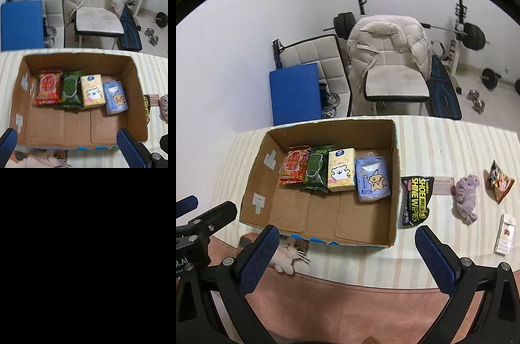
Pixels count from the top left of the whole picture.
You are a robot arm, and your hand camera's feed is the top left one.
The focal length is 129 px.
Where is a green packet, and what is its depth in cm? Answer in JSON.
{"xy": [70, 88], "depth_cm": 36.9}
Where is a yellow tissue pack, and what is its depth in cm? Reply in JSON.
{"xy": [91, 91], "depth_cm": 36.3}
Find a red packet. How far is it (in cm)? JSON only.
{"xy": [47, 87], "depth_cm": 37.9}
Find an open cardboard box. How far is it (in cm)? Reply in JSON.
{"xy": [138, 96], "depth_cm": 31.3}
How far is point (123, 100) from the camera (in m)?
0.363
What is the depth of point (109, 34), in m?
0.940
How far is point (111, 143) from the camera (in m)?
0.346
